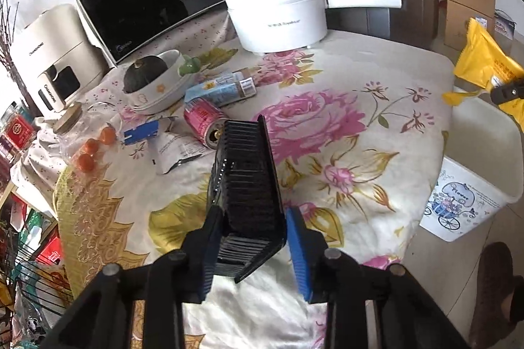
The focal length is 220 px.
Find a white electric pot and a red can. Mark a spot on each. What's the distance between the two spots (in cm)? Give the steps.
White electric pot: pixel (276, 10), depth ≈ 36.0 cm
Red can: pixel (205, 118), depth ≈ 28.5 cm
Difference across the image ≈ 25.5 cm
Depth difference = 36.0 - 28.5 = 7.5 cm
Distance = sqrt(difference across the image^2 + depth difference^2) = sqrt(25.5^2 + 7.5^2) = 26.6 cm
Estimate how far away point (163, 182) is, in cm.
30.2
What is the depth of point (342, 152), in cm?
24.5
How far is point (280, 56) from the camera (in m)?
0.442
